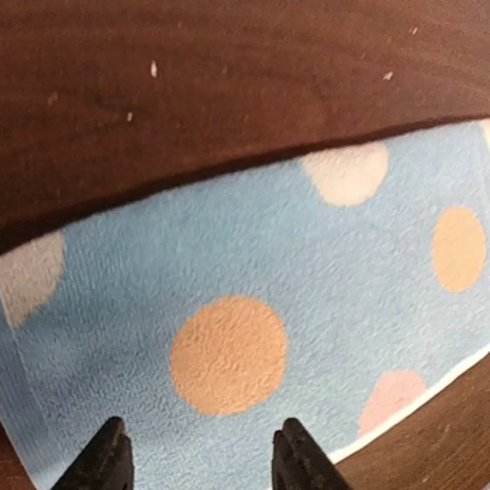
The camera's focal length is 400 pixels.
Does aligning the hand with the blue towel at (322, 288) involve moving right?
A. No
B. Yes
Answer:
B. Yes
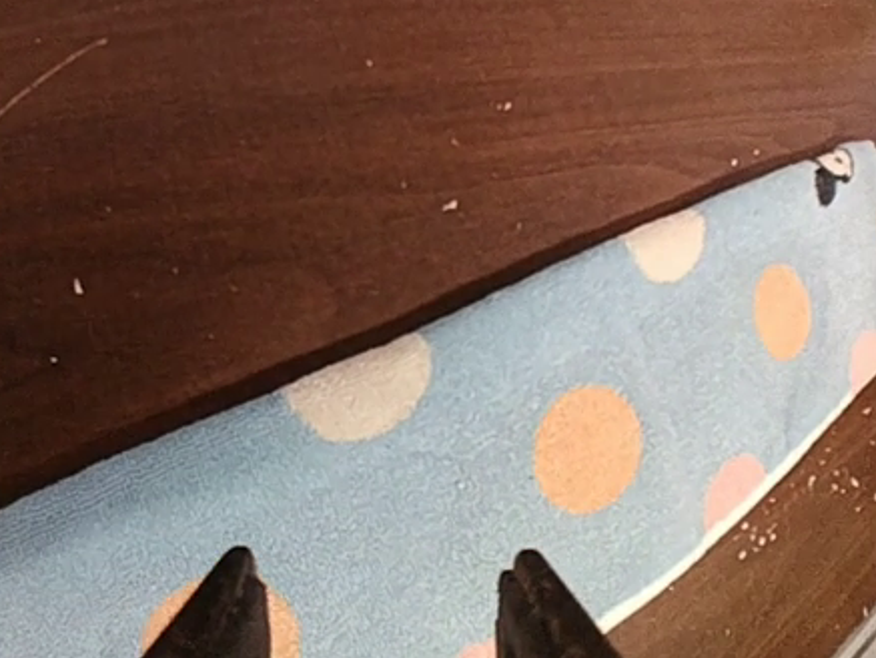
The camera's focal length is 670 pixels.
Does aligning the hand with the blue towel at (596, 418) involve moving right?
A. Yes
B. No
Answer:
A. Yes
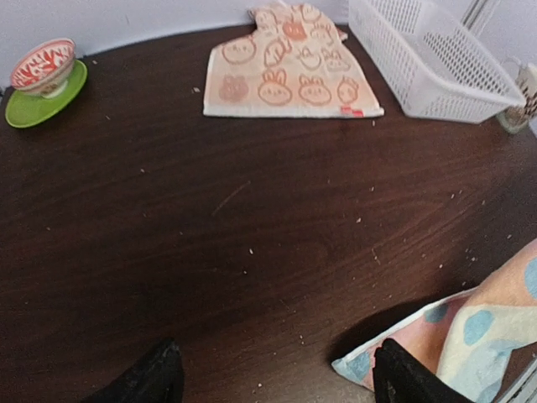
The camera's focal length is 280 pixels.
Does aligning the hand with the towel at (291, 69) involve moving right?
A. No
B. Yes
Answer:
B. Yes
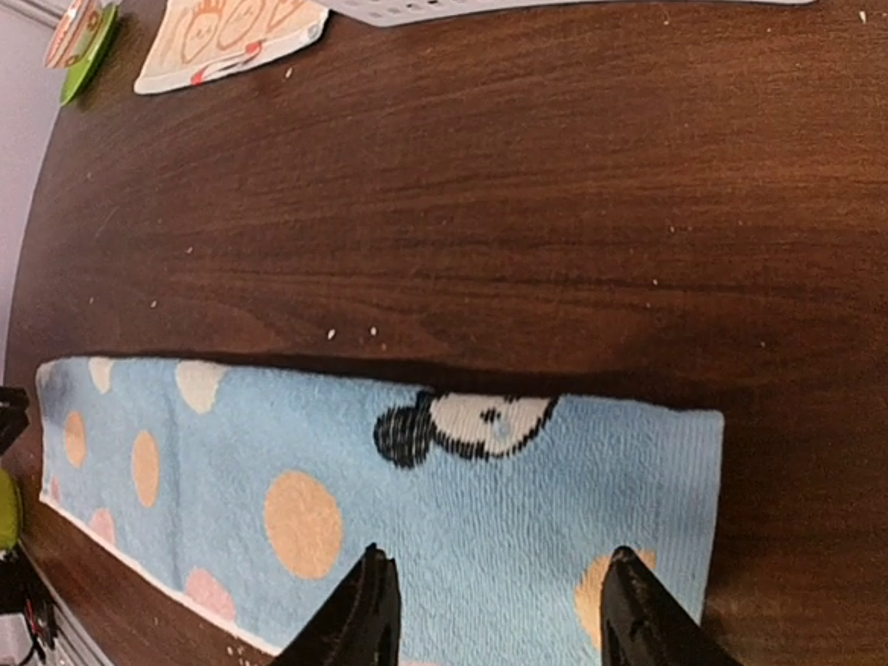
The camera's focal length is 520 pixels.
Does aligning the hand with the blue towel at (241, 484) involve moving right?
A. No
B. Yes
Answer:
A. No
